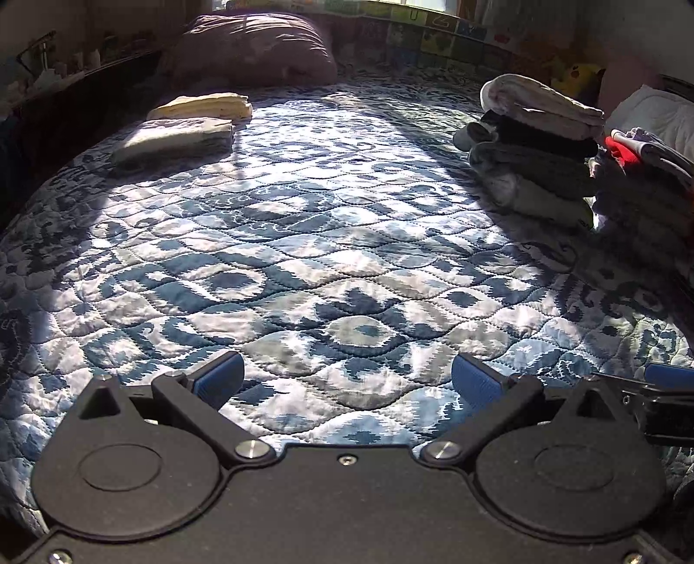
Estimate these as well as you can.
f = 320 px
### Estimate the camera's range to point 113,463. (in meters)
0.045

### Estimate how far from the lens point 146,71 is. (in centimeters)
106.8

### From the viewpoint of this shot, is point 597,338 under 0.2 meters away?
no

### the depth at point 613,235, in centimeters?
45.0

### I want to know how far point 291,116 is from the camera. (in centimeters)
74.5

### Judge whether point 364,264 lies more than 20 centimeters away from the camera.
yes

